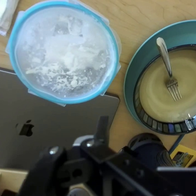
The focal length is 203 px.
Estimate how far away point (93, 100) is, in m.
0.426
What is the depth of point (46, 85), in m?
0.333
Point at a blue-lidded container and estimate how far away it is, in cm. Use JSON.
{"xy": [64, 52], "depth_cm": 31.6}
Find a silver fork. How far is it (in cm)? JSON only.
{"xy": [166, 59], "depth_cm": 35.9}
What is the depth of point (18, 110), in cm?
41.2
